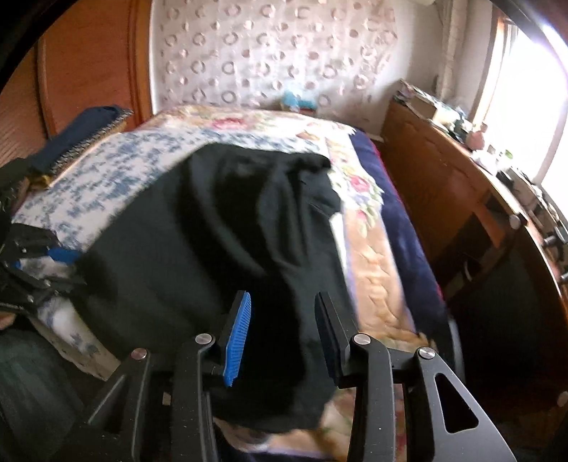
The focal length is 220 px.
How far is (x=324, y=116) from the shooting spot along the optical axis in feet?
6.599

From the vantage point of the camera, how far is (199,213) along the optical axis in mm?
255

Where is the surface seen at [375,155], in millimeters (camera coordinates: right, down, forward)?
(534, -445, 1188)

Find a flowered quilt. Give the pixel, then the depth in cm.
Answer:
(370,248), 60.2 cm

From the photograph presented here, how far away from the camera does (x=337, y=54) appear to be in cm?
153.8

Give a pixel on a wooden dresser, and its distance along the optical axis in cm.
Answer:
(462, 198), 97.8 cm

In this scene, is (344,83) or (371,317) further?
(344,83)

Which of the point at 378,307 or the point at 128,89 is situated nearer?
the point at 378,307

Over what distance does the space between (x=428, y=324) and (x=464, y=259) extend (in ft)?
3.240

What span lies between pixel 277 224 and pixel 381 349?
0.631ft

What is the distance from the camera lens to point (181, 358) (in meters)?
0.063

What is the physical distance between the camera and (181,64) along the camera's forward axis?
158.9 centimetres

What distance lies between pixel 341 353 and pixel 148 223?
0.249 meters

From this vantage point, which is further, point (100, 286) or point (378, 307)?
point (378, 307)

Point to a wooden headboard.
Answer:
(87, 62)

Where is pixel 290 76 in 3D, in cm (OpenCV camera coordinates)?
(6.8, -145.7, 175.6)

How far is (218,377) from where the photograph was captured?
0.061m

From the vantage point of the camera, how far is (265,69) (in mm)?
1704

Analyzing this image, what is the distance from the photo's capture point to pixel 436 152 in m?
1.203

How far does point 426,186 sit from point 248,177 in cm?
148.4
